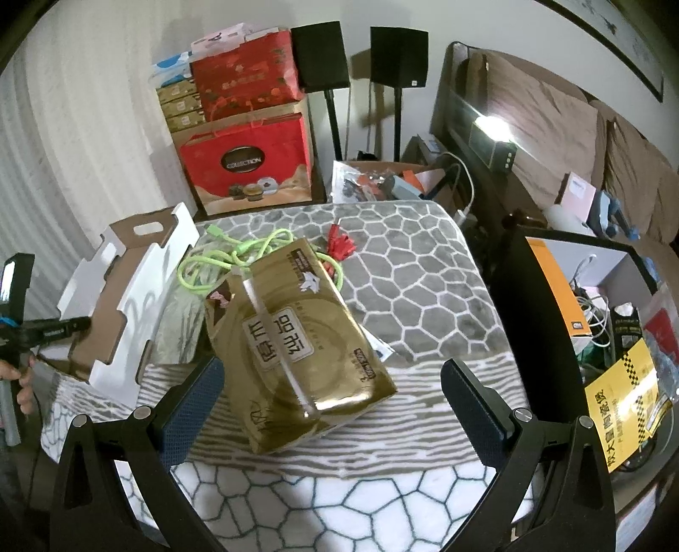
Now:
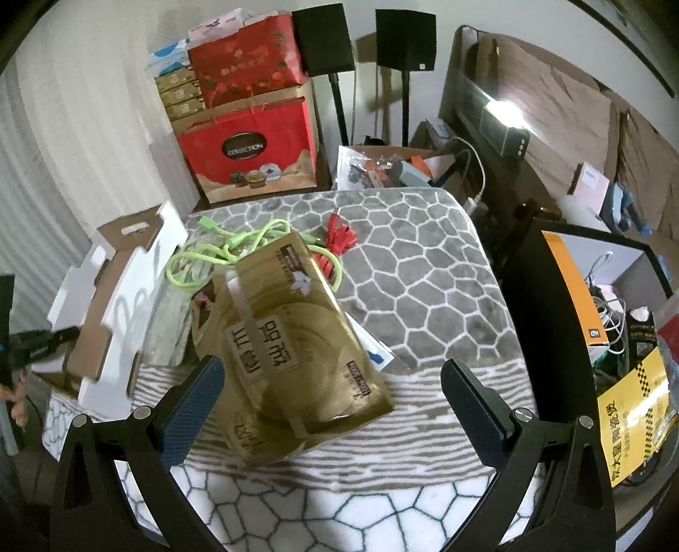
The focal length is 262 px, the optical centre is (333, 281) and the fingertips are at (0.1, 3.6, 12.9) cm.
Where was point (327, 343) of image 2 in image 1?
[336, 333]
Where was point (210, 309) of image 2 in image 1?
[226, 307]
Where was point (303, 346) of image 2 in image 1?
[314, 336]
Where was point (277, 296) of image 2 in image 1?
[289, 294]
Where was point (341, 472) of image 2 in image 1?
[348, 459]
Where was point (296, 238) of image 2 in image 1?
[304, 243]
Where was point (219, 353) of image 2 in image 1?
[235, 345]
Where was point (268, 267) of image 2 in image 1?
[280, 268]
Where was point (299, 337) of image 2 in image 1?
[310, 328]
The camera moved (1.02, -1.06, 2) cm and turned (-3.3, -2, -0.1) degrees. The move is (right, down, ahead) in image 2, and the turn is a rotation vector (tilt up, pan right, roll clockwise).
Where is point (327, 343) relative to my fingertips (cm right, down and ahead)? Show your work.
In image 1: (336, 333)
Lens distortion: small
Corrected for the turn = (336, 333) rotated by (3.3, 2, 0.1) degrees = (345, 318)
Disparity in y = 318 - 343 = -25 px
Pixels from centre = 318 - 281 = 37 px
Depth = (focal length × move down - pixels from centre × move ahead) / disparity = (262 × (-1.06) - 37 × 2) / (-25) = (-277.72 - 74) / (-25) = -351.72 / (-25) = 14.1 cm
Right of the camera = (x - centre x) × depth / focal length = (327 - 333) × 14.1 / 262 = -0.3 cm
Down from the camera = (y - centre y) × depth / focal length = (343 - 281) × 14.1 / 262 = 3.3 cm
Offset = (right, down, depth) - fingertips = (-0.3, 3.3, 14.1) - (0.1, 3.6, 12.9) = (-0.4, -0.3, 1.2) cm
Between the fingers? maybe
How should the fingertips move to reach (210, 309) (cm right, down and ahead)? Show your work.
In image 1: (226, 307)
Lens distortion: too large to triangulate
Estimated depth ≈ 15.6 cm
Right of the camera ≈ -8.0 cm
Down from the camera ≈ 1.8 cm
Offset = (right, down, depth) - fingertips = (-8.0, 1.8, 15.6) - (0.1, 3.6, 12.9) = (-8.1, -1.8, 2.7) cm
Between the fingers? no
